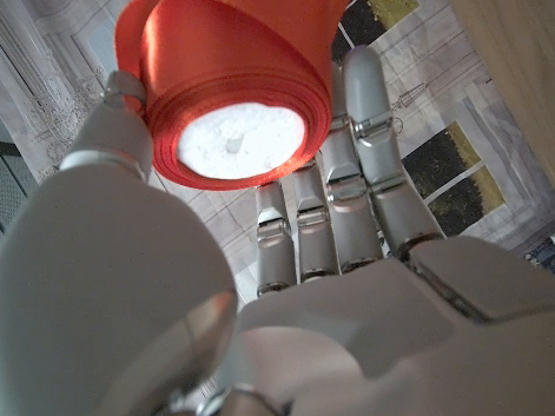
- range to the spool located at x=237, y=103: 3.4 inches
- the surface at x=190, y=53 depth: 3.2 inches
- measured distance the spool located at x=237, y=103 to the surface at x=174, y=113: 0.8 inches
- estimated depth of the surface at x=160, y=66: 3.3 inches
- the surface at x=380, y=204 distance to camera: 4.1 inches
